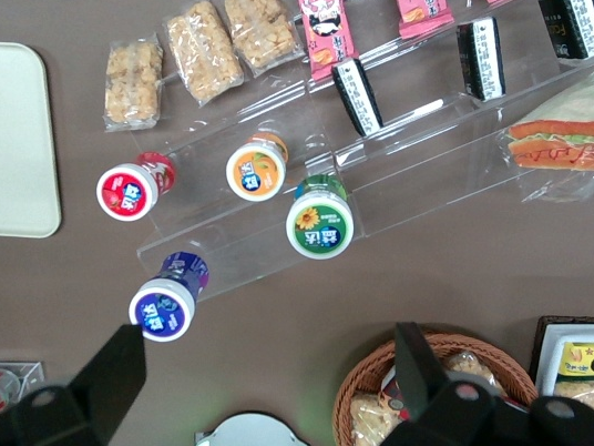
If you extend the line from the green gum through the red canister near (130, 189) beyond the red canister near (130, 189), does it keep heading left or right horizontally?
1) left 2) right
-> 1
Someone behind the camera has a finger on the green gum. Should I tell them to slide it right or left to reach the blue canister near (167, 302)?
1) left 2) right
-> 1
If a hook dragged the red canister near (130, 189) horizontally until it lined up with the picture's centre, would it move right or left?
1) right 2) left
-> 1
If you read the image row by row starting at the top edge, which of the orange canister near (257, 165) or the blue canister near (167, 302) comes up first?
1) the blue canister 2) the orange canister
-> 2
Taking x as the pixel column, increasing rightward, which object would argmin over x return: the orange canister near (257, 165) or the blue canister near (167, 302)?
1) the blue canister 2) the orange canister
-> 1
